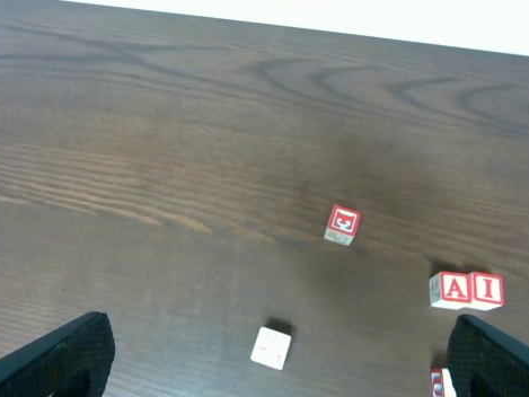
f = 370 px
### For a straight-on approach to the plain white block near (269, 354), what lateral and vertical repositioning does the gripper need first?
0.8 cm left, then 20.0 cm down

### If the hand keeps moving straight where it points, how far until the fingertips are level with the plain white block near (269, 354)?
16.9 cm

